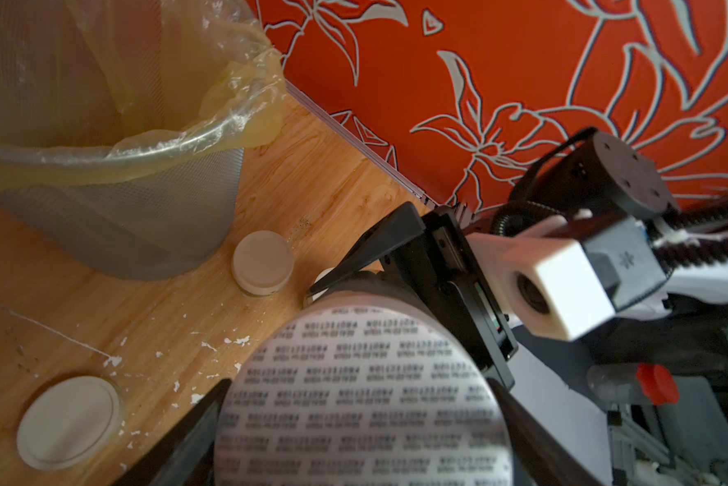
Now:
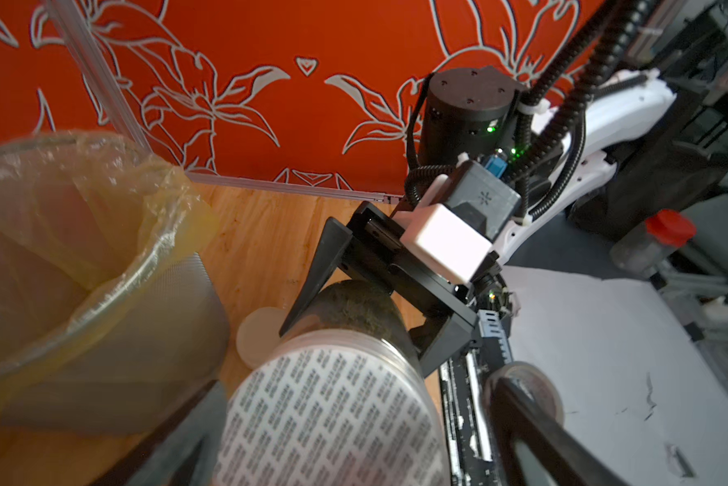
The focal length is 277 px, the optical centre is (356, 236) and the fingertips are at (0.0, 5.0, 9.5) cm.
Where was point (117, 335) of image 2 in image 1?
[144, 183]
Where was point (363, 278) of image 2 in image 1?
[403, 280]
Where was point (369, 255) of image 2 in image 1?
[421, 261]
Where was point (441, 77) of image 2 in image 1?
[604, 139]
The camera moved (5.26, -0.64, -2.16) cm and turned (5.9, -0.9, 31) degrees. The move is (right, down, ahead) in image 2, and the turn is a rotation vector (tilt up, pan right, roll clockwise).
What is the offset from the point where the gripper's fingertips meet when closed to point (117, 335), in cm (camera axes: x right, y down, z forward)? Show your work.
Same point in image 1: (144, 183)
Lens distortion: small
Corrected for the turn = (144, 183) rotated by (-5.9, 0.9, -31) degrees = (160, 326)
Disparity in x = 160 - 117 = 43 px
Pixels from centre = 160 - 356 = -196 px
Depth = (focal length × move right - pixels from centre × move ahead) / disparity = (277 × 5.26 - (-196) × (-2.16)) / 43 = (1457.02 - 423.36) / 43 = 1033.66 / 43 = 24.0 cm
Right of the camera ≈ -20.8 cm
Down from the camera ≈ 8.0 cm
From the fingertips = (right, down, depth) - fingertips = (-20.8, 8.0, 24.0) - (0.0, 5.0, 9.5) = (-20.8, 3.0, 14.5) cm
Would closing now pinch that exact spot? no
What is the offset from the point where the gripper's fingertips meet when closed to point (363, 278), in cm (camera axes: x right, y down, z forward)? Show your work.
Same point in image 1: (403, 280)
Lens distortion: small
Corrected for the turn = (403, 280) rotated by (-5.9, 0.9, -31) degrees = (432, 276)
Disparity in x = 432 - 363 = 69 px
Pixels from centre = 432 - 356 = 76 px
Depth = (focal length × move right - pixels from centre × move ahead) / disparity = (277 × 5.26 - 76 × (-2.16)) / 69 = (1457.02 - (-164.16)) / 69 = 1621.18 / 69 = 23.5 cm
Right of the camera ≈ 0.6 cm
Down from the camera ≈ 3.3 cm
From the fingertips = (right, down, depth) - fingertips = (0.6, 3.3, 23.5) - (0.0, 5.0, 9.5) = (0.6, -1.7, 14.0) cm
Would closing now pinch that exact spot? no
